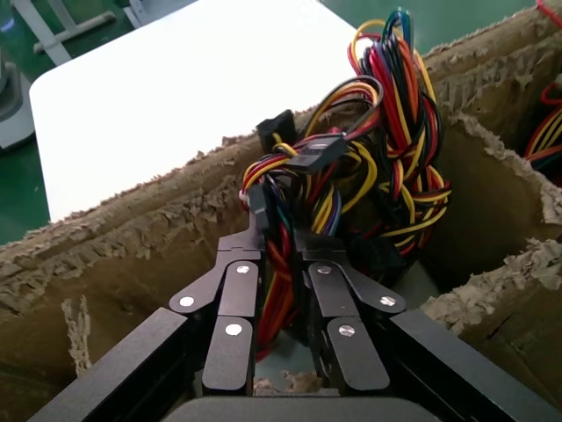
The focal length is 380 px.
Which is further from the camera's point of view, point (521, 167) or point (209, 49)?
point (209, 49)

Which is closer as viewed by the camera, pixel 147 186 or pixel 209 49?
pixel 147 186

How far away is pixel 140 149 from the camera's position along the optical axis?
568 millimetres

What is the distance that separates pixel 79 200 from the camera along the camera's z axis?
0.534 meters

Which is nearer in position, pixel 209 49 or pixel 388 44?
pixel 388 44

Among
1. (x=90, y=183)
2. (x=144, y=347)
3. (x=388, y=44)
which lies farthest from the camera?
(x=90, y=183)

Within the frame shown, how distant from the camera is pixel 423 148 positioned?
0.168m

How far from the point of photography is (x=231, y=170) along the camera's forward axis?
0.170 m

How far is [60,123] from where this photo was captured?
0.652m

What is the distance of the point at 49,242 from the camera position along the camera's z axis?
0.521 feet

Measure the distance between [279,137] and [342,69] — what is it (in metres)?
0.464

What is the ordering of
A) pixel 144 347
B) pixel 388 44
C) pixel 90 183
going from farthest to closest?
pixel 90 183 > pixel 388 44 > pixel 144 347

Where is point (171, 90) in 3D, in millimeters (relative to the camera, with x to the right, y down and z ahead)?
(-185, -203, 633)

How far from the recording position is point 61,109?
675mm

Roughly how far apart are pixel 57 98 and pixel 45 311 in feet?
2.168

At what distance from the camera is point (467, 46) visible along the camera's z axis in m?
0.191

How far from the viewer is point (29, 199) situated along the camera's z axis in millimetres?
1450

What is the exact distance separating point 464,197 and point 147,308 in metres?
0.181

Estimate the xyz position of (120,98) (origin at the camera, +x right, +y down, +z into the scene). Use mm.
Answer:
(-281, -196, 651)

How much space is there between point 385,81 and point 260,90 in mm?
452

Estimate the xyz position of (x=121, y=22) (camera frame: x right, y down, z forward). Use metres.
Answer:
(-0.886, -1.047, 2.061)

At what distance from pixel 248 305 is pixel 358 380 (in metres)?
0.032
